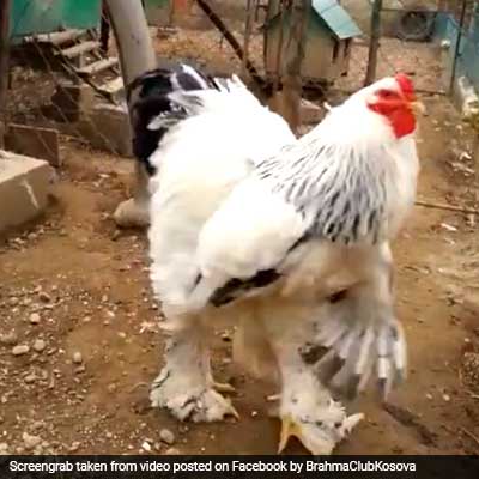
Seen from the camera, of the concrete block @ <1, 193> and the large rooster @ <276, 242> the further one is the concrete block.
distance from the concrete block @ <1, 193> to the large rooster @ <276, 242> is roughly 29 inches
